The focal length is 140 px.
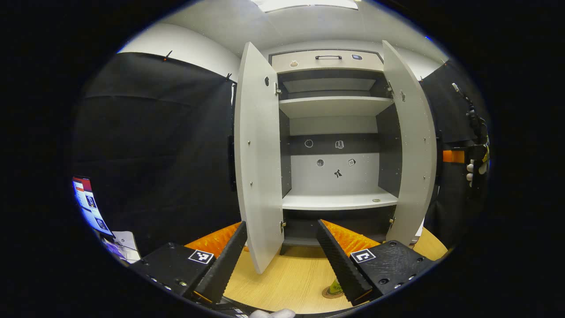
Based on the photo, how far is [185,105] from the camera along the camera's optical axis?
71.7 centimetres

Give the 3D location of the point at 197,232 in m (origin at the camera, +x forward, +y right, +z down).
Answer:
(0.771, -0.620, 0.600)

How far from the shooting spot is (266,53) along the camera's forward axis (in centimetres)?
152.9

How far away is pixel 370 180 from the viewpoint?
65.9 cm

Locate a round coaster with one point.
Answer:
(326, 293)

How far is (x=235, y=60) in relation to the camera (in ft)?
5.214

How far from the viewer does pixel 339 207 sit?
456 millimetres

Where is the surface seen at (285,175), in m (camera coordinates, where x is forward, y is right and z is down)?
(0.633, 0.017, 0.075)

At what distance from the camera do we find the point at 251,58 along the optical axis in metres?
0.285

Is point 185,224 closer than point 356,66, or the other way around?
point 356,66

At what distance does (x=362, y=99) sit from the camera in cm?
43.5

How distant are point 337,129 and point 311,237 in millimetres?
619

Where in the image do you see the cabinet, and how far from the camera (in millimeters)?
(335, 201), 522 millimeters

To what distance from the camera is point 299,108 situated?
0.589 m

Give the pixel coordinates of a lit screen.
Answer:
(88, 205)

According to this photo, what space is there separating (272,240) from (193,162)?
759 mm

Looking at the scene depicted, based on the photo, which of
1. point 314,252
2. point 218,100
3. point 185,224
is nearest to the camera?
point 314,252

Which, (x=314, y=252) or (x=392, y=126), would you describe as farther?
(x=314, y=252)

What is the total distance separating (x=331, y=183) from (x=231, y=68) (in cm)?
213.8

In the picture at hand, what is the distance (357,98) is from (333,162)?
39.4 centimetres
